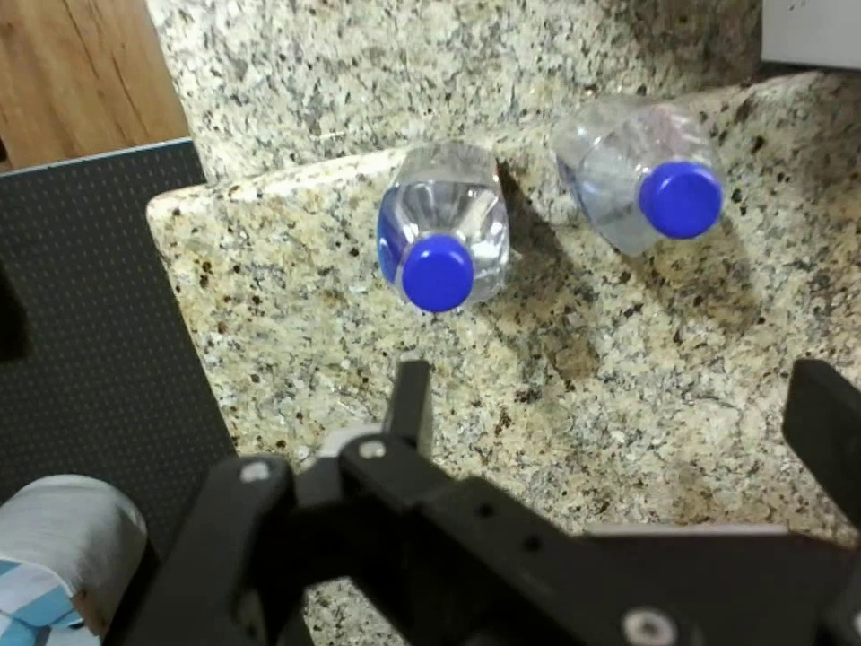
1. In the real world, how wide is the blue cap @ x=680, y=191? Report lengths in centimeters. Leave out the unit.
3.2
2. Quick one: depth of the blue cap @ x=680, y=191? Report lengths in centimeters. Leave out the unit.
26.0
